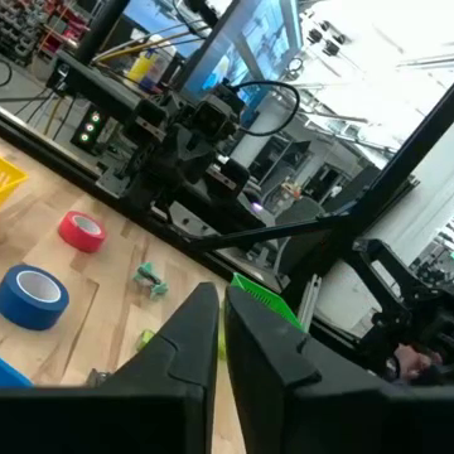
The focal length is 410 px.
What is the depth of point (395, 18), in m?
3.825
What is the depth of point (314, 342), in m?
0.074
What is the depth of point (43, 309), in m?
0.392
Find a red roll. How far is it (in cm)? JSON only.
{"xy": [81, 230], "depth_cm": 59.8}
